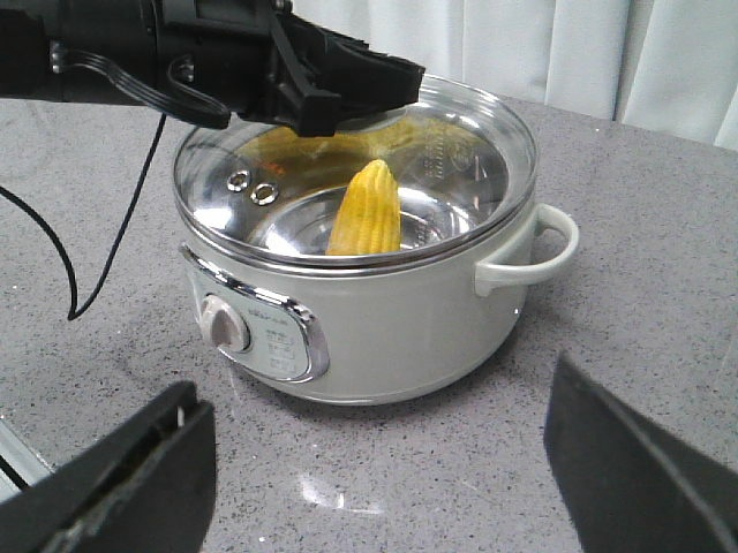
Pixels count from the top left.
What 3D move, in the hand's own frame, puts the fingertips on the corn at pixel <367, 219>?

Move 0.1 inches to the left, 1.6 inches down and 11.2 inches forward.

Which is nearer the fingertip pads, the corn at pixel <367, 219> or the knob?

It's the knob.

